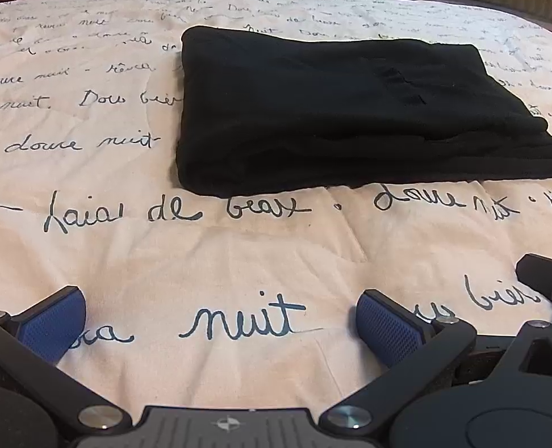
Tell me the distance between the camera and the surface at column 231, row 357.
around 133 mm

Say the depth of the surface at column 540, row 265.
around 164 mm

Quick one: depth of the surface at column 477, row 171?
around 225 mm

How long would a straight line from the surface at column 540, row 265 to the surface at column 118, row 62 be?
around 342 mm

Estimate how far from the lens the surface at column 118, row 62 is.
around 329 mm

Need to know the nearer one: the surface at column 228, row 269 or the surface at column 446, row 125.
the surface at column 228, row 269

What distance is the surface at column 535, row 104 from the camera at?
around 353 mm

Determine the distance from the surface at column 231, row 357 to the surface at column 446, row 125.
around 174 mm

